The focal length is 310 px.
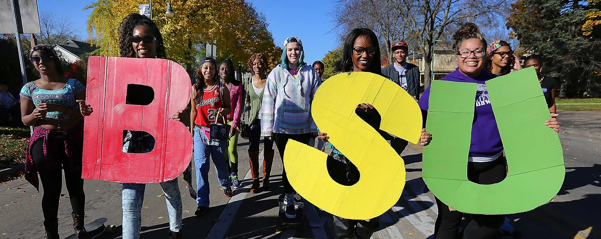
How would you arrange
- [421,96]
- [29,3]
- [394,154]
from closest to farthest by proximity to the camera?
[394,154] < [421,96] < [29,3]

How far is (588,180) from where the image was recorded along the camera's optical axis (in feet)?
16.5

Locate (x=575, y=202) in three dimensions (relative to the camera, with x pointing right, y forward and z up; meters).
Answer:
(3.57, 4.08, -1.08)

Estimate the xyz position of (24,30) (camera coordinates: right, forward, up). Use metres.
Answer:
(-4.09, 4.66, 1.33)

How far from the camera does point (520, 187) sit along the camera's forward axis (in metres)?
2.02

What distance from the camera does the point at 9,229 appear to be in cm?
360

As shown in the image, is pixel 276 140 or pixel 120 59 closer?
pixel 120 59

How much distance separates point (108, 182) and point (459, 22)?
2234cm

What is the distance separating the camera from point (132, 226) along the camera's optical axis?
8.14ft

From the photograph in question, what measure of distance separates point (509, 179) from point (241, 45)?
3107cm

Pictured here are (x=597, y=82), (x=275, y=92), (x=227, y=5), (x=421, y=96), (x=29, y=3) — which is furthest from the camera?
(x=597, y=82)

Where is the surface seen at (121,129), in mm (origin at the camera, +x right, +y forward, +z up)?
(-1325, 2328, -72)

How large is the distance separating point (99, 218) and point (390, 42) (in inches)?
1134

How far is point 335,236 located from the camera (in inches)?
94.8

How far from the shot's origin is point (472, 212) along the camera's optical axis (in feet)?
6.57

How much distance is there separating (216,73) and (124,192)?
2.08 m

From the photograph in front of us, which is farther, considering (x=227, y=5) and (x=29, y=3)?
(x=227, y=5)

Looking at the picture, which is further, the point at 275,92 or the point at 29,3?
the point at 29,3

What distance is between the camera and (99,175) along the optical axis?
7.70 feet

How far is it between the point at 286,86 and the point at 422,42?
2212cm

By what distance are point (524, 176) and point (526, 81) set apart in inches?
24.5

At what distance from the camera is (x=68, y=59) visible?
35125mm

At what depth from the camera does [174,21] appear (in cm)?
1897
